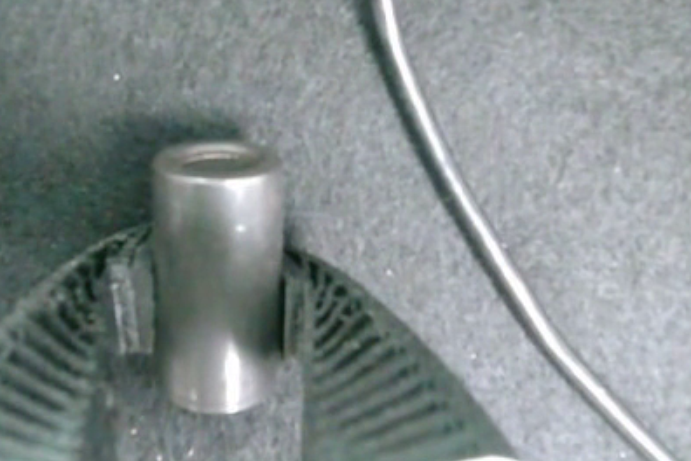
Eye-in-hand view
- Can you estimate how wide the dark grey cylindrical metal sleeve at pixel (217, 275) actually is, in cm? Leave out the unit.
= 1.8
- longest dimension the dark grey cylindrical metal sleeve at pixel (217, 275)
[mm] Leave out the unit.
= 39
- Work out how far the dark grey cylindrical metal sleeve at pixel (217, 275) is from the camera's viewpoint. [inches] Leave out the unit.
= 4.3
